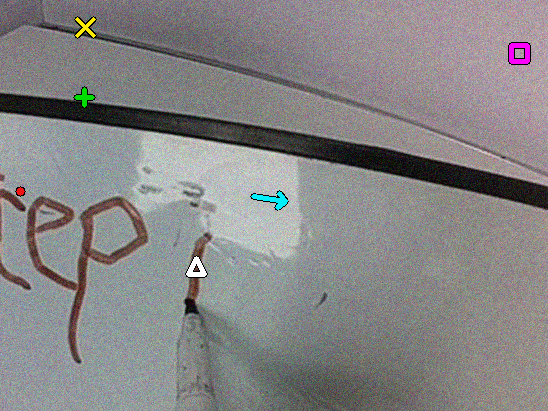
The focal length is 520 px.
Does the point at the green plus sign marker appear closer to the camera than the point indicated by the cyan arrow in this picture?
No.
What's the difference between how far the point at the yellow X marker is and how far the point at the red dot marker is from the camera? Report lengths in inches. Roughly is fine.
23 inches.
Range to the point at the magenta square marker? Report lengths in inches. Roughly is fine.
19 inches.
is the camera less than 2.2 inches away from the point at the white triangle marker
No.
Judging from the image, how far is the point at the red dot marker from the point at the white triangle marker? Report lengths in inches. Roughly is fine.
2 inches.
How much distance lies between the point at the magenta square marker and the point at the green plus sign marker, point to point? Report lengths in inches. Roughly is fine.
18 inches.
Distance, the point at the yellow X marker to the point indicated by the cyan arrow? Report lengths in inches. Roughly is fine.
28 inches.
